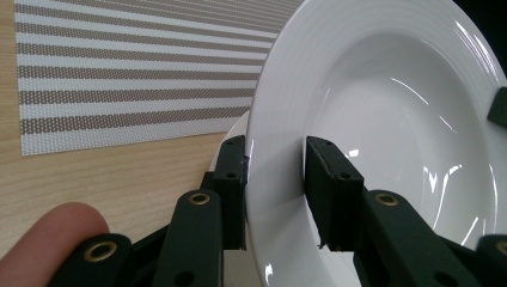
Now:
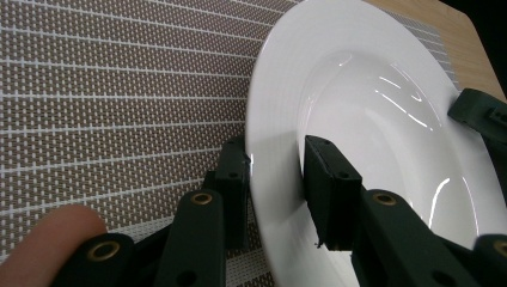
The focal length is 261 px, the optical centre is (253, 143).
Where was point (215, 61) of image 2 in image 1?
out of view
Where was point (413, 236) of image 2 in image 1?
on the gripper
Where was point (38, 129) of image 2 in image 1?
out of view
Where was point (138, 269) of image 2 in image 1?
on the gripper
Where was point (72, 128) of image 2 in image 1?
out of view
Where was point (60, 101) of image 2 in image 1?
out of view
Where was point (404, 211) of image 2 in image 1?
on the gripper
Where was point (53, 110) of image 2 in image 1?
out of view
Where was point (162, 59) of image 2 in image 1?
out of view
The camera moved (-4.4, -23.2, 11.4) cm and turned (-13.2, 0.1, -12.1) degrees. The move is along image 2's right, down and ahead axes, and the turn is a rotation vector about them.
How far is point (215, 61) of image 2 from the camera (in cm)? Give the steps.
Same point in image 1: out of view, so can't triangulate
Depth ≈ 13.5 cm
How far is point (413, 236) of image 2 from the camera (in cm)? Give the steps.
Same point in image 1: it moves with the camera, so can't triangulate
Depth ≈ 5.5 cm
